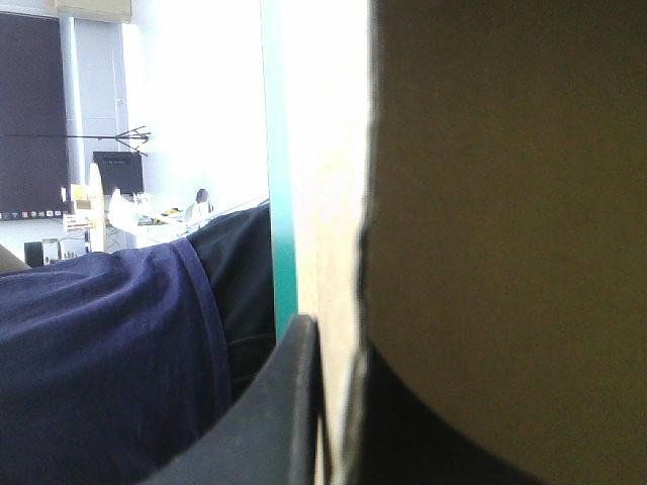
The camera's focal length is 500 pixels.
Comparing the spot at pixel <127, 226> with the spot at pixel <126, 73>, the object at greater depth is the spot at pixel <126, 73>.
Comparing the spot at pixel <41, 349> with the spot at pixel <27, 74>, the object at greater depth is the spot at pixel <27, 74>.
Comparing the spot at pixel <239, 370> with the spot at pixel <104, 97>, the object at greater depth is the spot at pixel <104, 97>.
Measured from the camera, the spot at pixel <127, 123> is 13.4 ft away.
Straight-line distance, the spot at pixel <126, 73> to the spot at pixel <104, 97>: 0.9 ft.
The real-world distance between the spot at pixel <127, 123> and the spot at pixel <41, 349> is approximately 12.6 ft.
